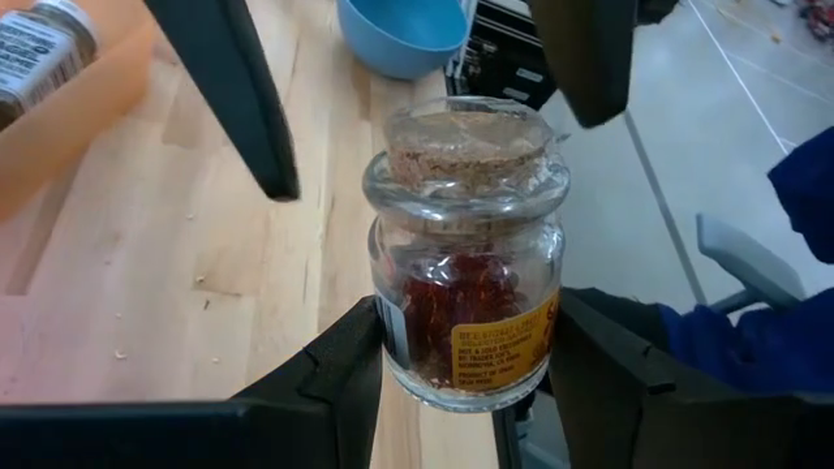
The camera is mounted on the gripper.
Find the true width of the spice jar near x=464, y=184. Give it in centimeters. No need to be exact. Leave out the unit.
4

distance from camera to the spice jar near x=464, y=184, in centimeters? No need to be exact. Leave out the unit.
7

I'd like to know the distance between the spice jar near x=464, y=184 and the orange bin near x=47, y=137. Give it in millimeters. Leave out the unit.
318

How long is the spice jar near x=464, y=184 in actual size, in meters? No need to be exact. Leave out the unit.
0.06

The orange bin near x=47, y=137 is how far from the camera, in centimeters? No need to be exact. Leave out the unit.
26

